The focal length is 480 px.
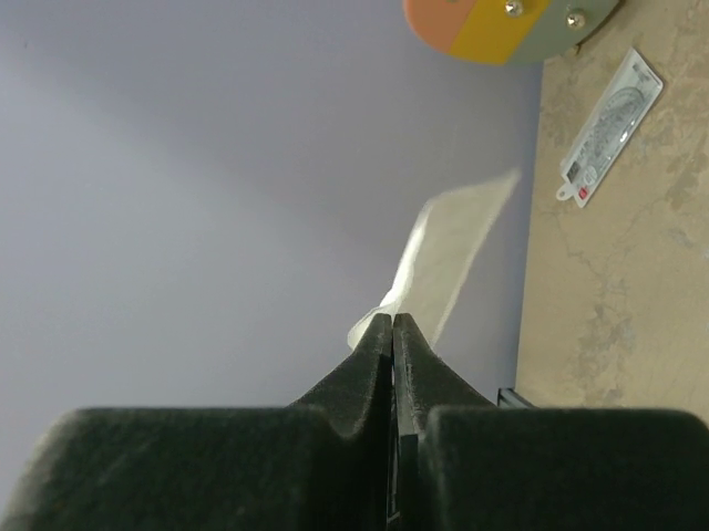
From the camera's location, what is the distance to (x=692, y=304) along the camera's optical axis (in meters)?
0.419

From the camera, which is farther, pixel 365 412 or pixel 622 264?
pixel 622 264

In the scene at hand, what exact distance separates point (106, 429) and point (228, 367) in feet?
2.338

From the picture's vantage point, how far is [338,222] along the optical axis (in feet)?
2.335

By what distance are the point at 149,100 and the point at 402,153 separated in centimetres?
35.1

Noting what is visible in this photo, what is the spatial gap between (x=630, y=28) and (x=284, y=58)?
0.439 m

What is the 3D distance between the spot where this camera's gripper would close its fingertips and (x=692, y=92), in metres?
0.456

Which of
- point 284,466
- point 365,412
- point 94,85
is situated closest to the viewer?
point 284,466

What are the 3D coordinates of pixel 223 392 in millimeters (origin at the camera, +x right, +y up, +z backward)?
(-190, -185, -717)

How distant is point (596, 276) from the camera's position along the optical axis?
558 millimetres

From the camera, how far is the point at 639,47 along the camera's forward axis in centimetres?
50.0

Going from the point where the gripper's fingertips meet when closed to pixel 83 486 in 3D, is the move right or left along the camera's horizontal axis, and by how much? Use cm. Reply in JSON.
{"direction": "left", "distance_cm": 3.0}

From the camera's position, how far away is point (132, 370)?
70.1 centimetres

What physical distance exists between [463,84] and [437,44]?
13.8 centimetres

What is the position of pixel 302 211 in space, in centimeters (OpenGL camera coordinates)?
(-7.2, 7.7, -70.5)

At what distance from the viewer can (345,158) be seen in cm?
70.4

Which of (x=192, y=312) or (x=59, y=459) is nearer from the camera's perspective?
(x=59, y=459)

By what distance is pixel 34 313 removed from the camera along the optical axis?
68.2 cm

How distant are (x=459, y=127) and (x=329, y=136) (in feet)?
0.642

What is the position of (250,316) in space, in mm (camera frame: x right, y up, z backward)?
(-148, -75, -711)

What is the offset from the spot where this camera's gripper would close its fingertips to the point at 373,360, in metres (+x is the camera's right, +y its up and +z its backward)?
(-0.008, -0.002, 0.047)

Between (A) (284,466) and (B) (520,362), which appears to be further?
(B) (520,362)

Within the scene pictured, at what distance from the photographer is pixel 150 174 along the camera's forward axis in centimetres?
67.7

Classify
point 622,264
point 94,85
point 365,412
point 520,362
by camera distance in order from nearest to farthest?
point 365,412 < point 622,264 < point 94,85 < point 520,362

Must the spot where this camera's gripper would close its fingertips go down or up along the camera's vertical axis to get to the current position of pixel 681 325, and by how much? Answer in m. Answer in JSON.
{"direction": "down", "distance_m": 0.040}

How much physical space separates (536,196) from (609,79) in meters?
0.197

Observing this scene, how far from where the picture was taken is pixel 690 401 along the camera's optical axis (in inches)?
16.38
